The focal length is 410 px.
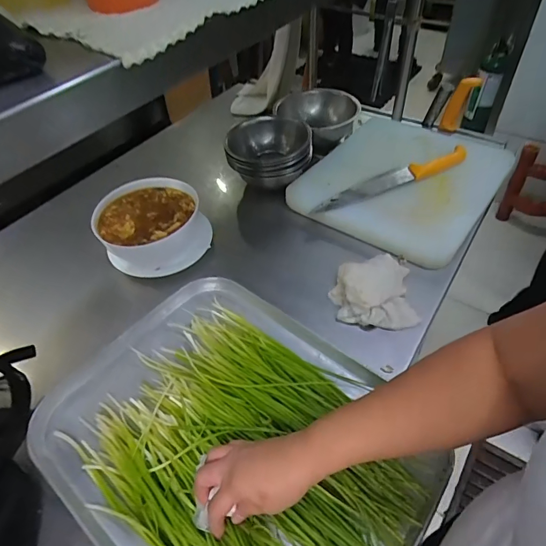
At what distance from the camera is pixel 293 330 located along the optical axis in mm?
617

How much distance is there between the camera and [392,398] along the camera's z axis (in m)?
0.39

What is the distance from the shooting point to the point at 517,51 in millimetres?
1858

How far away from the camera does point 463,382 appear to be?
36.6 centimetres

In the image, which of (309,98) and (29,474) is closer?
(29,474)

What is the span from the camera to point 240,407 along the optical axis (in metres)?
0.54

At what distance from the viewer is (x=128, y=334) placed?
0.62 metres

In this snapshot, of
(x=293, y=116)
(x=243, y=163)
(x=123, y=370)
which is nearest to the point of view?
(x=123, y=370)

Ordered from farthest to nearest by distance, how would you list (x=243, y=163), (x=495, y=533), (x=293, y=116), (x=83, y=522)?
1. (x=293, y=116)
2. (x=243, y=163)
3. (x=83, y=522)
4. (x=495, y=533)

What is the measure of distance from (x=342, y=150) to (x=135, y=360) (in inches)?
25.65

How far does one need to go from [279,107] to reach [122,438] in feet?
2.35

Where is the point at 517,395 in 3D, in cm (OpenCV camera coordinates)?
(20.8, 10.4, 35.1)

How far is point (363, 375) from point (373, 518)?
0.17 metres

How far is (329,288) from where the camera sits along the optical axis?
0.69 metres

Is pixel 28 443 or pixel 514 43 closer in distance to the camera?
pixel 28 443

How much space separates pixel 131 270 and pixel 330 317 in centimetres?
35.2

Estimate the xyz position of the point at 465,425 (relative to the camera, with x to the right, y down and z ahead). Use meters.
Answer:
(0.173, 0.137, 0.370)

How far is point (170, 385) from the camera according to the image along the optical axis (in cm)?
56.5

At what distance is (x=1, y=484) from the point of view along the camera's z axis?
1.558 ft

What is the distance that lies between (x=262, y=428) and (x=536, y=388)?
300mm

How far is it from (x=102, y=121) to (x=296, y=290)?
1.318ft

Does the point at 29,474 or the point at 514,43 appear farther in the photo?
the point at 514,43

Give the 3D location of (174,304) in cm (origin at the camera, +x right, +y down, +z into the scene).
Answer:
(-15.8, 5.0, 66.2)
